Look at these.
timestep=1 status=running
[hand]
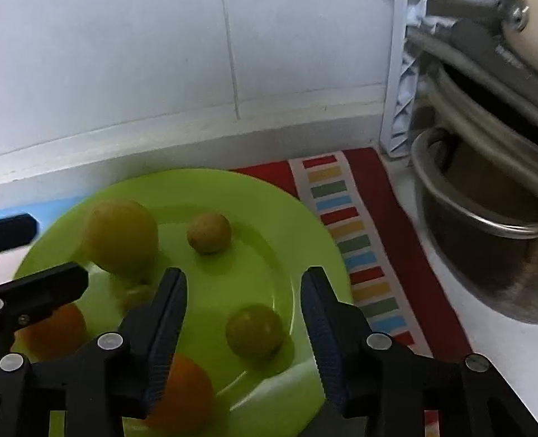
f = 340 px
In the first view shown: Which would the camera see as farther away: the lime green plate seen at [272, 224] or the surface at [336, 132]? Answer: The surface at [336, 132].
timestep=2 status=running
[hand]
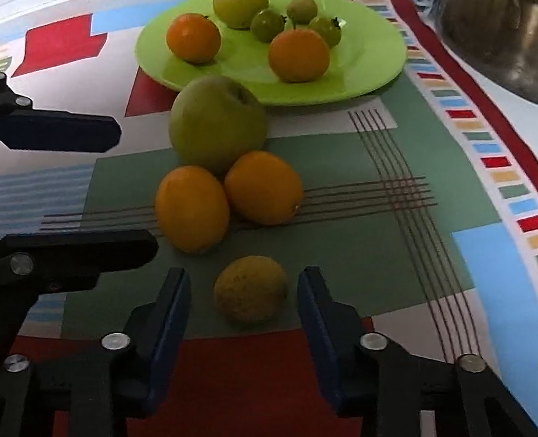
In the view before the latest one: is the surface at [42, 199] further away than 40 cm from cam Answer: No.
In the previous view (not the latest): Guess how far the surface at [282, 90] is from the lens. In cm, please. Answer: 25.6 cm.
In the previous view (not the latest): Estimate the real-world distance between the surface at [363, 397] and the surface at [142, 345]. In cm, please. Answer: 5.5 cm.
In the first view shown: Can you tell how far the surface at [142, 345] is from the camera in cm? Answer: 8.0 cm.
